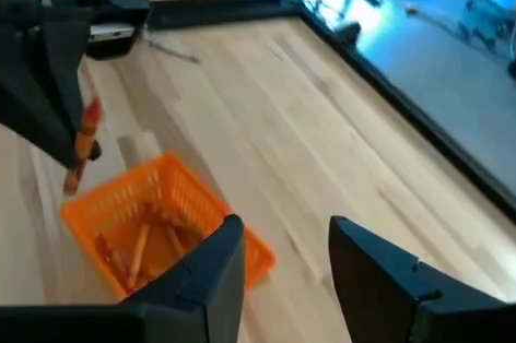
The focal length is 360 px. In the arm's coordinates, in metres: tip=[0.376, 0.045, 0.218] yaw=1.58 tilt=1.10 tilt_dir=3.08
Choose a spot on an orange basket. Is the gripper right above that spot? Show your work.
Orange basket: pixel (105, 217)
Spot straight below the gripper: below the picture
Error right in the picture ≈ -0.127 m
Error up in the picture ≈ 0.128 m
Picture right, in the arm's axes = (cos(yaw), sin(yaw)) = (cos(1.58), sin(1.58)) = (-0.009, 1.000)
Picture up, in the arm's axes = (-sin(yaw), cos(yaw)) = (-1.000, -0.009)
Move = error right × picture right + error up × picture up = -0.127 × (-0.009, 1.000) + 0.128 × (-1.000, -0.009) = (-0.127, -0.128) m
Goal = tip + move = (0.376, 0.045) + (-0.127, -0.128) = (0.249, -0.083) m
Length of the move = √((-0.127)² + (-0.128)²) = 0.180 m
Lined up (within 0.02 m)? 0.180 ≥ 0.02, so no
